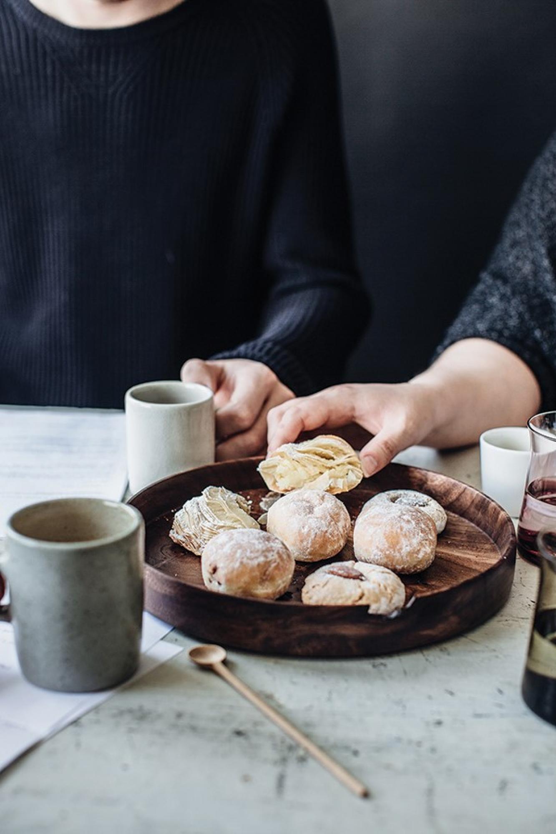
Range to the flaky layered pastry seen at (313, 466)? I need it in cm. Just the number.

111.6

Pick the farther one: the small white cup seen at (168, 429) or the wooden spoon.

small white cup

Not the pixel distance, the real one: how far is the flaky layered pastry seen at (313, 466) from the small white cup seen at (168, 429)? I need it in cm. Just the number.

14.2

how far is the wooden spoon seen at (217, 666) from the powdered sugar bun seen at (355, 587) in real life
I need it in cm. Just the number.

11.4

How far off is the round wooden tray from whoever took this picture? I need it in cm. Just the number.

90.6

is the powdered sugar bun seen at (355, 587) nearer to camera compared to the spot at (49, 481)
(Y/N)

Y.

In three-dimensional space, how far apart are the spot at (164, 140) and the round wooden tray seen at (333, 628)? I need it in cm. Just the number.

83.0

